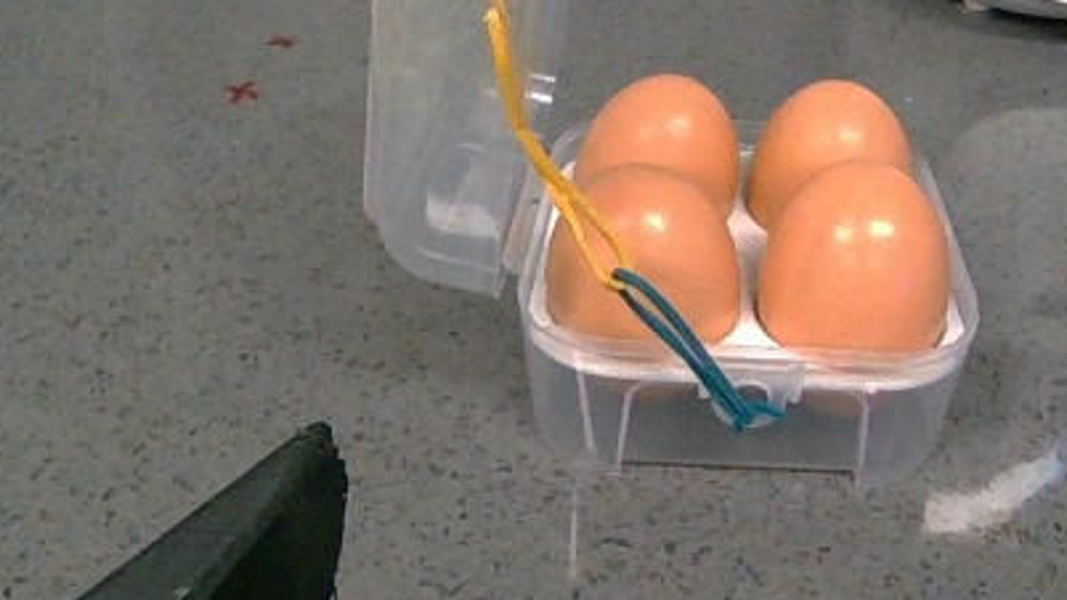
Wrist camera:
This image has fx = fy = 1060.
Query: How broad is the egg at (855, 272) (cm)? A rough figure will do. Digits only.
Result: 4
